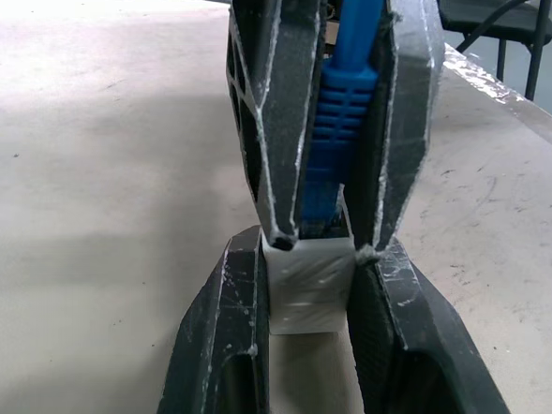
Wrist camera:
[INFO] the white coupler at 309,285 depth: 8.2 centimeters
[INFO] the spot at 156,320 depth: 9.0 centimeters
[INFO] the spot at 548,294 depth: 10.8 centimeters
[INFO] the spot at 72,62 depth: 19.1 centimeters
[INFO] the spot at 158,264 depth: 10.3 centimeters
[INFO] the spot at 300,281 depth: 8.1 centimeters
